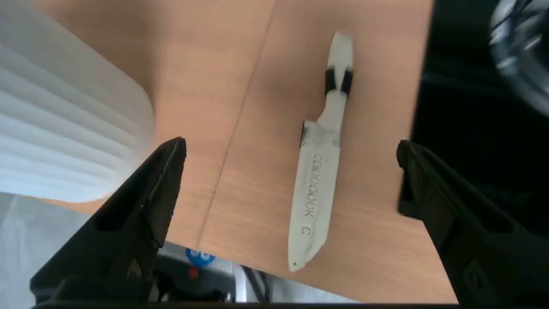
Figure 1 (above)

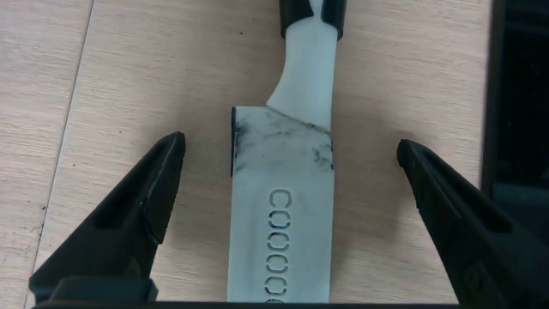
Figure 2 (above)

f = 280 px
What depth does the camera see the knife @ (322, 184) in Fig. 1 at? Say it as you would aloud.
three hundred eight millimetres

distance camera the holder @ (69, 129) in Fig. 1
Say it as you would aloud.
two hundred thirty millimetres

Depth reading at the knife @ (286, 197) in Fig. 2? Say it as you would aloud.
one hundred twelve millimetres

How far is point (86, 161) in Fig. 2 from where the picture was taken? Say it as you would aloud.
one hundred thirty-eight millimetres

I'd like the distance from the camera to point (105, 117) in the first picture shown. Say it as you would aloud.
two hundred sixty-four millimetres

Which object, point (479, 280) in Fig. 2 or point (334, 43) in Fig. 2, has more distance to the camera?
point (334, 43) in Fig. 2

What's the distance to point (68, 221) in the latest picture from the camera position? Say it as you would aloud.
one hundred thirty-six millimetres

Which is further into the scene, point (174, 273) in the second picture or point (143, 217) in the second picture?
point (174, 273) in the second picture

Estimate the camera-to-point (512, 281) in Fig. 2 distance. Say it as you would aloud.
sixty-three millimetres

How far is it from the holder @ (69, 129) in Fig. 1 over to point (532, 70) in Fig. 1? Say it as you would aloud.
four hundred seventy-eight millimetres

